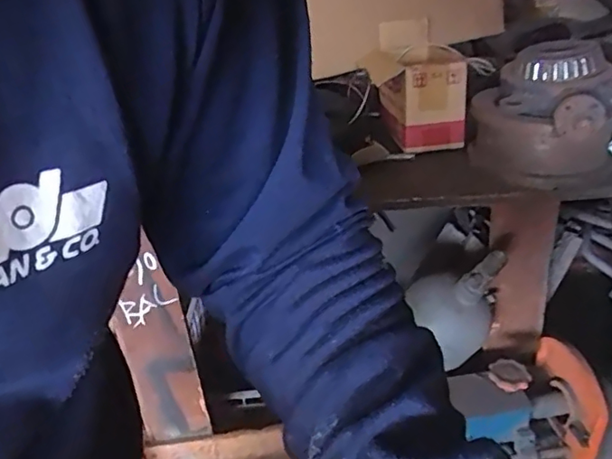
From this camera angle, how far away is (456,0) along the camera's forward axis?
1.008 m

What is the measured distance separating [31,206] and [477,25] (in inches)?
39.39

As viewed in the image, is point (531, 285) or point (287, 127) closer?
point (287, 127)

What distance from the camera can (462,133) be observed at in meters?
0.944

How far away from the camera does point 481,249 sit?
109.8 cm

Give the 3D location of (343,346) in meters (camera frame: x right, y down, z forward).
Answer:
(0.018, 0.055, 0.262)

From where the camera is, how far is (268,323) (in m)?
0.288

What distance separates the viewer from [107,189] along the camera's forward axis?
0.596 feet

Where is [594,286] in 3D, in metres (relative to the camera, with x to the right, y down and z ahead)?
(0.642, 0.128, 1.224)

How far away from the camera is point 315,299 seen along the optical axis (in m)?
0.278

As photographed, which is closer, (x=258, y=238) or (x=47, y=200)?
(x=47, y=200)

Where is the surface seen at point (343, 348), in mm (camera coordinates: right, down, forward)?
(17, 56, 261)

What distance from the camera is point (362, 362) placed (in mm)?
253

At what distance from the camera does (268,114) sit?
24.5cm

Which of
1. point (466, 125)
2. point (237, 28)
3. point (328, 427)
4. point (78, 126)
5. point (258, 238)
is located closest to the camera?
point (78, 126)

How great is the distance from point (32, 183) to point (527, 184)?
79.1cm

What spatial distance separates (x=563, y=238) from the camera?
3.627ft

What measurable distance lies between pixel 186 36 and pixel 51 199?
71mm

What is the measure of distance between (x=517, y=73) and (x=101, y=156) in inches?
31.61

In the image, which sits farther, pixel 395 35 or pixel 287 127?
pixel 395 35

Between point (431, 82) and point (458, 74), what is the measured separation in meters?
0.045

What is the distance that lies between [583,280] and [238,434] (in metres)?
0.840

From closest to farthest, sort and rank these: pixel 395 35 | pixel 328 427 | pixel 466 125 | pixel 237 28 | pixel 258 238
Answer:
pixel 237 28
pixel 328 427
pixel 258 238
pixel 466 125
pixel 395 35
